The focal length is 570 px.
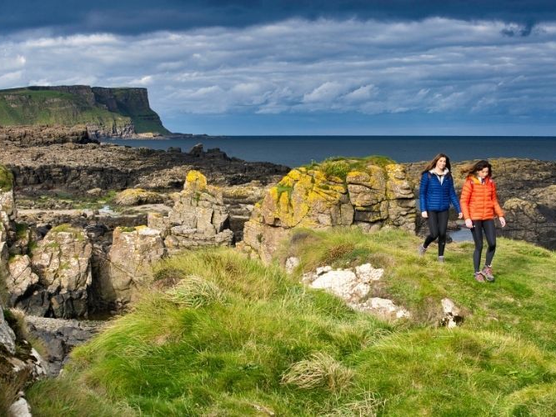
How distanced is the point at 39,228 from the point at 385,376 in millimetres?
48334

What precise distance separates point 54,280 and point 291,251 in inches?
996

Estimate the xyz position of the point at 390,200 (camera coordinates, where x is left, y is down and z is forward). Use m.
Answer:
(-5.47, -0.38, 27.55)

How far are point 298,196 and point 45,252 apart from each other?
18542mm

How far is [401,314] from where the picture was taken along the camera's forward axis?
37.7ft

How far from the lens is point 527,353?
28.0 feet

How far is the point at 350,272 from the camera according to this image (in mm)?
13150

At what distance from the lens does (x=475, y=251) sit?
43.2ft

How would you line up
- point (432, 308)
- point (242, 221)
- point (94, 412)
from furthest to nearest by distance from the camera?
point (242, 221) > point (432, 308) > point (94, 412)

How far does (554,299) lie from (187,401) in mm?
8875

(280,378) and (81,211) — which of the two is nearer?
(280,378)

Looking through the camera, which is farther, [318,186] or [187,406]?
[318,186]

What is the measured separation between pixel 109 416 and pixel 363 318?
5.81 metres

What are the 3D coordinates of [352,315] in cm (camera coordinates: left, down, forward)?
(-144, 208, 1105)

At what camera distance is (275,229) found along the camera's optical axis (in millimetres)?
28645

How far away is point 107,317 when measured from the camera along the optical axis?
119ft

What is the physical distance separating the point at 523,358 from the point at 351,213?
18.9 m

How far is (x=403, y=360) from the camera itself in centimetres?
812

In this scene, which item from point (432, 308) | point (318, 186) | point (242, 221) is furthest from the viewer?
point (242, 221)

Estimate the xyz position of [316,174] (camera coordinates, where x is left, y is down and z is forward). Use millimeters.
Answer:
(-1914, -1681, 28335)

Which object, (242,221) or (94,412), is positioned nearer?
(94,412)

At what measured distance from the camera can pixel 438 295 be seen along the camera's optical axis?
11.8 meters

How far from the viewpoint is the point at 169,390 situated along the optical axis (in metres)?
7.37
